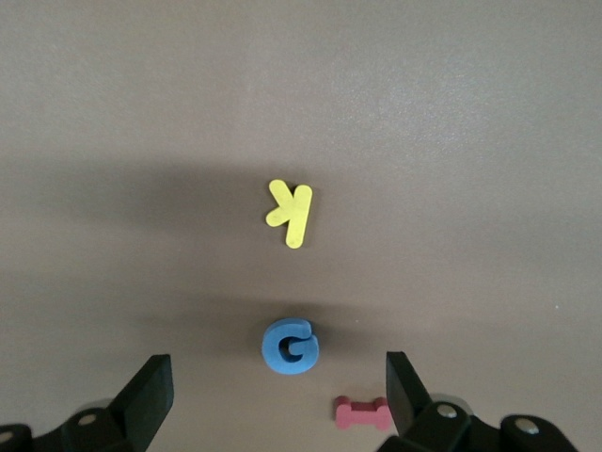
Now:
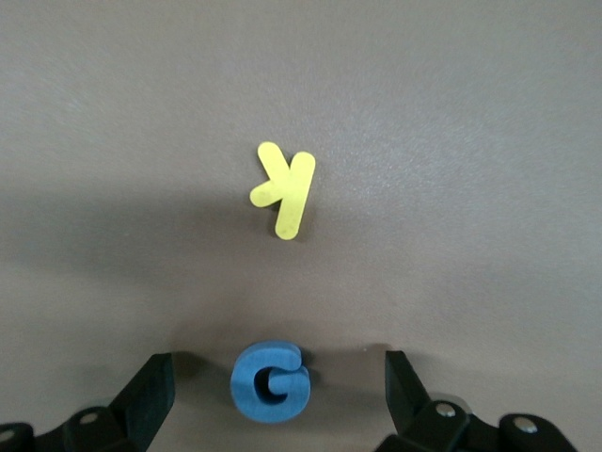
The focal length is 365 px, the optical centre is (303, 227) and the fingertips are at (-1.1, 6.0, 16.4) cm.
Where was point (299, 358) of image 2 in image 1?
[309, 330]
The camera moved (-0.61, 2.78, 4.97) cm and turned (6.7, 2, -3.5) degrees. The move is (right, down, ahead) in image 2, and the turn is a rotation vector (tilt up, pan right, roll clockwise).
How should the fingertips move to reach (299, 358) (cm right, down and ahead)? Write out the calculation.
Match in image 1: (309, 330)
Lens distortion: small
With the camera's turn undone = (309, 330) rotated by (-6.7, -2, 3.5) degrees = (288, 378)
Parallax in y = 378 − 358 = 20 px
Pixels from centre = 378 − 227 = 151 px
Depth = (focal length × move down − pixels from centre × move ahead) ÷ parallax = (365 × 2.78 − 151 × 4.97) ÷ 20 = (1014.7 − 750.47) ÷ 20 = 264.23 ÷ 20 = 13.2 cm
Right of the camera = (x − centre x) × depth ÷ focal length = (299 − 303) × 13.2 ÷ 365 = -0.1 cm
Down from the camera = (y − centre y) × depth ÷ focal length = (358 − 227) × 13.2 ÷ 365 = 4.7 cm
Offset = (right, down, depth) − fingertips = (-0.1, 4.7, 13.2) − (-1.1, 6.0, 16.4) = (1.0, -1.3, -3.2) cm
Between the fingers? maybe
